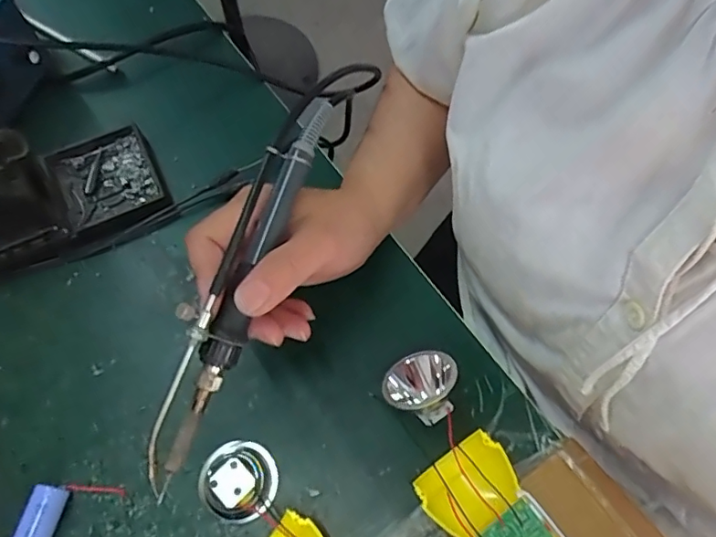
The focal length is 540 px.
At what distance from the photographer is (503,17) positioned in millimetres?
240

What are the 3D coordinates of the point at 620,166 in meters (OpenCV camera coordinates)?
(0.111, -0.043, 0.226)

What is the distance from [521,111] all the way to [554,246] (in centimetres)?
6.6

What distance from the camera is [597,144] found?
0.752 feet

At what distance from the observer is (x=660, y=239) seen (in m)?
0.215

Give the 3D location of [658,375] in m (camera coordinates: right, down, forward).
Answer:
(0.134, 0.048, 0.239)

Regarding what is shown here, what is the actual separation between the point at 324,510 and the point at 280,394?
7.0 centimetres

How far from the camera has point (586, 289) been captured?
25.7 cm

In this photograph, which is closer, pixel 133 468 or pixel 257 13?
pixel 133 468

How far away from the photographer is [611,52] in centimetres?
21.5

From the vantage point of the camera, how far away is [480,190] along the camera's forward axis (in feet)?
0.940

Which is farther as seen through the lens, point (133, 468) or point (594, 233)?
point (133, 468)

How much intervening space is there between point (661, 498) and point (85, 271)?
412mm

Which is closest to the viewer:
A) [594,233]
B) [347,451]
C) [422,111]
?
[594,233]

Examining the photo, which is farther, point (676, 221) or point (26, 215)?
point (26, 215)

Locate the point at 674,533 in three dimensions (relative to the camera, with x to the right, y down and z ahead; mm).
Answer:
(221, 185, 374)

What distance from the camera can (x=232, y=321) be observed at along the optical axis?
0.262 meters

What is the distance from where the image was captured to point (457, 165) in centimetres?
30.2

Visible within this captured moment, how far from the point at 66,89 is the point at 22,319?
0.179 meters

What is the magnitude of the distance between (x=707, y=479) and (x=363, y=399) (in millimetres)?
177

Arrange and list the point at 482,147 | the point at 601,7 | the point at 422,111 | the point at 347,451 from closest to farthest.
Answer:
the point at 601,7 → the point at 482,147 → the point at 347,451 → the point at 422,111

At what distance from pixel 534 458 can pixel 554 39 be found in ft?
0.725

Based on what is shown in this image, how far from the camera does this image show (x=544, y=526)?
27.0 cm
